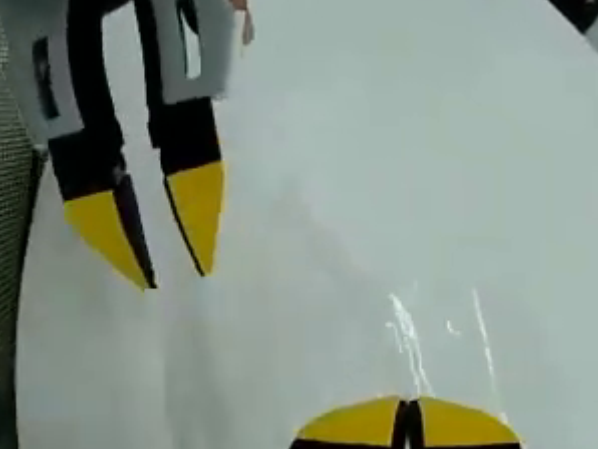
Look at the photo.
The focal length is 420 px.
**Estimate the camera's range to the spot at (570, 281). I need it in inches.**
12.7

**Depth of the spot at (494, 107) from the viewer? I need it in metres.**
0.457

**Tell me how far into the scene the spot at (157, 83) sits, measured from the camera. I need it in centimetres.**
13.0

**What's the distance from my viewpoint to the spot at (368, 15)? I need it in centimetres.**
48.6

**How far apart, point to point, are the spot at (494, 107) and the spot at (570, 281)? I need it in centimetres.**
24.1

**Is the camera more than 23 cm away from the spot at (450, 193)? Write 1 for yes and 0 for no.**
1

